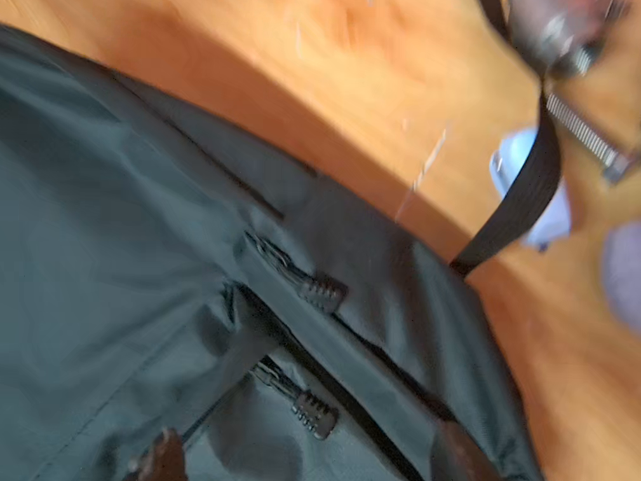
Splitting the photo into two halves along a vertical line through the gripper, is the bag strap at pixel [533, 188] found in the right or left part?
Right.
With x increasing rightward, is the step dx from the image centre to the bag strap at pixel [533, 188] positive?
Yes.
